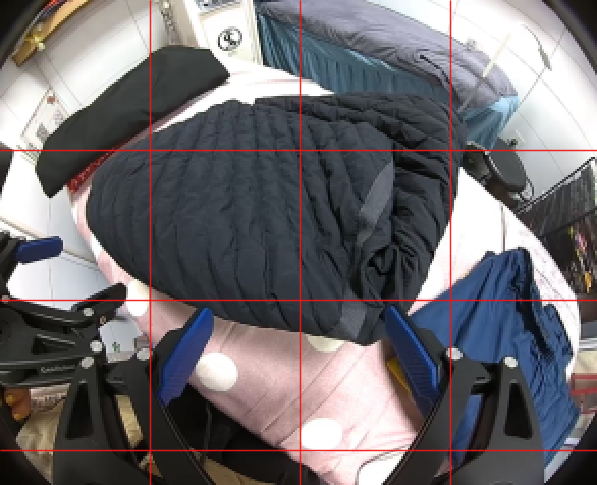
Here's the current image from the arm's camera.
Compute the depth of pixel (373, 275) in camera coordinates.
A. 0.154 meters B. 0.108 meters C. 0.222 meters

A

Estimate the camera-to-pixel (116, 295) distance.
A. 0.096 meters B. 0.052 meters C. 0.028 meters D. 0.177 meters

D

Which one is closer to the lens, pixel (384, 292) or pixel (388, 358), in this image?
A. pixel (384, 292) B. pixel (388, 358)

A

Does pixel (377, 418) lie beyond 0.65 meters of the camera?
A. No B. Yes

A

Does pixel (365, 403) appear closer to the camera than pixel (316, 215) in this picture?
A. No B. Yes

A

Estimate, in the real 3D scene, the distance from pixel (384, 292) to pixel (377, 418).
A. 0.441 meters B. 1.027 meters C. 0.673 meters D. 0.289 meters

D

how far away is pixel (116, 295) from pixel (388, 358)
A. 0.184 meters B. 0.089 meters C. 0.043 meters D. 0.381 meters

D

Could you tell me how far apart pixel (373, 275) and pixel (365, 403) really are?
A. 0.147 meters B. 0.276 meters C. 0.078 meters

B

